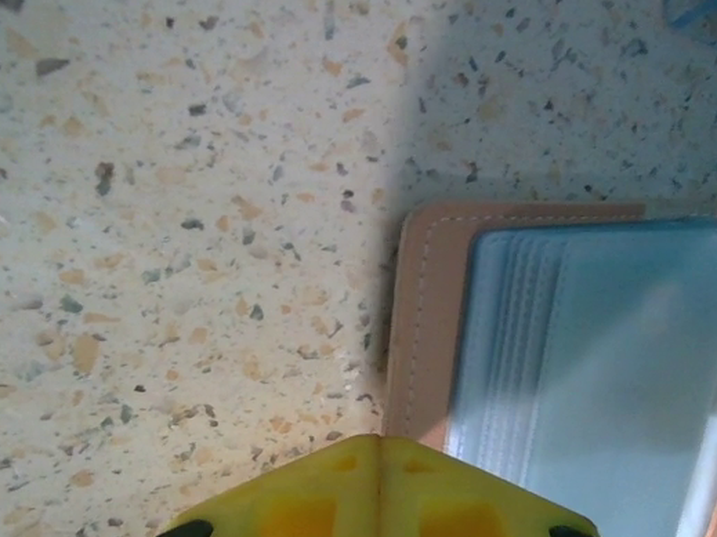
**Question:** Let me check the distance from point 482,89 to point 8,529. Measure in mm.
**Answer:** 100 mm

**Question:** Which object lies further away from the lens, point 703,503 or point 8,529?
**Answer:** point 703,503

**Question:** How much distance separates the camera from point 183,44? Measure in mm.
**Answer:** 71 mm

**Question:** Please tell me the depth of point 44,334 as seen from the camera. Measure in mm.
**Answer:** 73 mm

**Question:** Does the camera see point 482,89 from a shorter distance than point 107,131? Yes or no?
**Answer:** no

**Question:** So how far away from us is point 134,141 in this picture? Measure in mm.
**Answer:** 71 mm

